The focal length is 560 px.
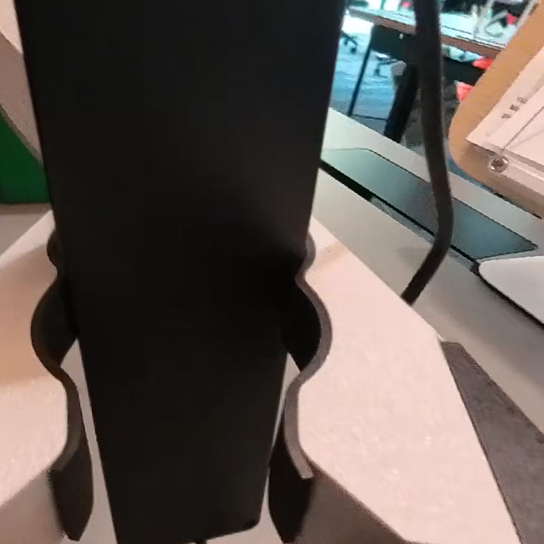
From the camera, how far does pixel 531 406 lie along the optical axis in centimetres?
37.0

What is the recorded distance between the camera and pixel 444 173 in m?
0.143

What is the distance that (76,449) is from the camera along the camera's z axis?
0.227 ft

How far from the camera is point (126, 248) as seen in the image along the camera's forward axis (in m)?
0.096

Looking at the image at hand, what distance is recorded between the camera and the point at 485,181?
17.08 inches

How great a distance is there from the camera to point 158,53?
3.14 inches

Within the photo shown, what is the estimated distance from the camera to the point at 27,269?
0.100 metres

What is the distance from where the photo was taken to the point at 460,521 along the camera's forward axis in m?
0.069
